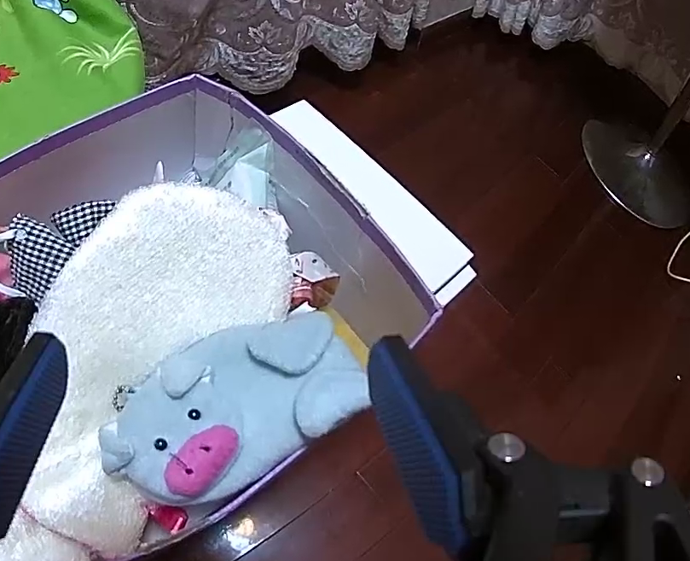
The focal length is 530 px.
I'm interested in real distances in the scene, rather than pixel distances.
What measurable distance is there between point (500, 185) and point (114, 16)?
106.1 cm

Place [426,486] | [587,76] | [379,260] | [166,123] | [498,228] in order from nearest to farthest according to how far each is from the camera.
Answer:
[426,486], [379,260], [166,123], [498,228], [587,76]

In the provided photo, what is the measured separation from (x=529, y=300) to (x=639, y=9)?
104.1 centimetres

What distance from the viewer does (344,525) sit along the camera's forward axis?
82.8 centimetres

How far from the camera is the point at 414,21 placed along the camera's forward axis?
133.3 centimetres

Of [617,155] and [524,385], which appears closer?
[524,385]

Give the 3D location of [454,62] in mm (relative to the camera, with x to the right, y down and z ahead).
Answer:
(356, -636, 1476)

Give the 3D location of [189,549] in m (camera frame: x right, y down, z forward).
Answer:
(-0.224, 0.450, 0.755)

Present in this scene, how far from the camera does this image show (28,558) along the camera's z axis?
0.682 ft

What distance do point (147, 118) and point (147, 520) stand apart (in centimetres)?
26.7

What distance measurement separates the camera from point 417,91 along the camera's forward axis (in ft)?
4.47

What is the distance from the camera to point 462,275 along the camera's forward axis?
463 mm

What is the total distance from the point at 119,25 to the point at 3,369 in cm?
29.9

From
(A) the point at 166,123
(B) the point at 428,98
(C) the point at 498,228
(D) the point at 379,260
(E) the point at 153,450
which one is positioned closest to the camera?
(E) the point at 153,450

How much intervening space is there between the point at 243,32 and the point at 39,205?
2.550 ft

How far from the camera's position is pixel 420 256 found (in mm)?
453

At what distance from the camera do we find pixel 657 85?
146.2cm

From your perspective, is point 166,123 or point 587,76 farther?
point 587,76

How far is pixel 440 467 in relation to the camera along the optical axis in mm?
85

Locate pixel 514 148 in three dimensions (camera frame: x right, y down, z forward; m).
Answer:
(0.469, -0.333, 1.335)

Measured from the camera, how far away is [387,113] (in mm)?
1290

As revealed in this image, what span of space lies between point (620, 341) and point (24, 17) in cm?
123.8

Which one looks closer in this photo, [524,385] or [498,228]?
[524,385]
